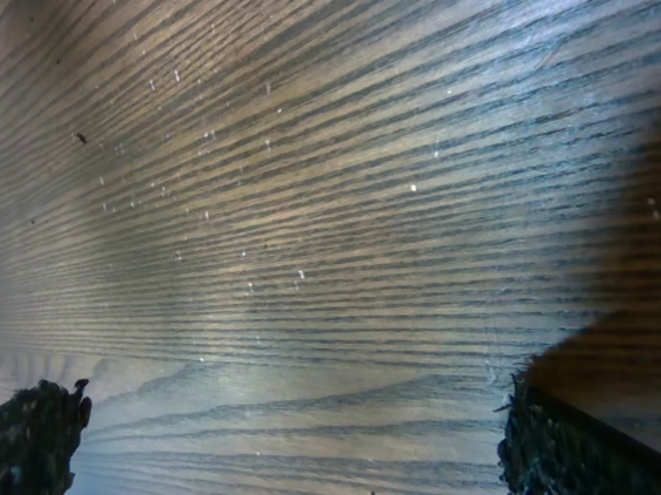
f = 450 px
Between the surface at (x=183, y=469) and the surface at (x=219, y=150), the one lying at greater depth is the surface at (x=183, y=469).
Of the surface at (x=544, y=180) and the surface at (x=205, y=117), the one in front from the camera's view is the surface at (x=544, y=180).
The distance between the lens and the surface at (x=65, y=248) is 0.204 m.
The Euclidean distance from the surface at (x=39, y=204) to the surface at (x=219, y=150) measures 0.132 m.
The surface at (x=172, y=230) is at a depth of 0.154 m.
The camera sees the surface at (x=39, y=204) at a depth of 0.205 m.
